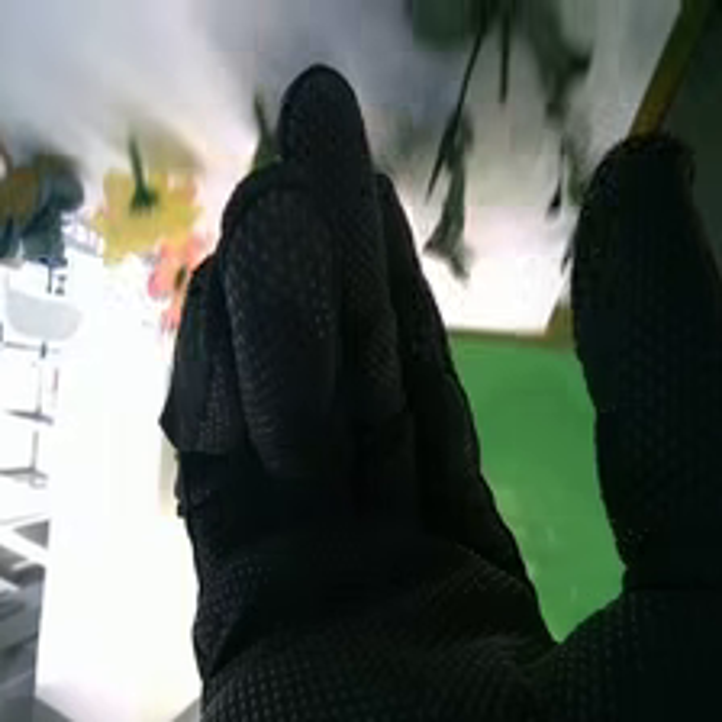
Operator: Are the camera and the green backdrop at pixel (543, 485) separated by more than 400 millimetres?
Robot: Yes.
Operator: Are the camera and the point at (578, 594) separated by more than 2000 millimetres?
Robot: No.
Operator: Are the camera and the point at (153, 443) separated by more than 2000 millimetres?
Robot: Yes.
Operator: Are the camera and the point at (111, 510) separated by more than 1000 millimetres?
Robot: Yes.
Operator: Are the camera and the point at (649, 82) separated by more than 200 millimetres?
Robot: No.
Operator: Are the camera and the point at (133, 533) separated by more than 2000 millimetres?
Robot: Yes.
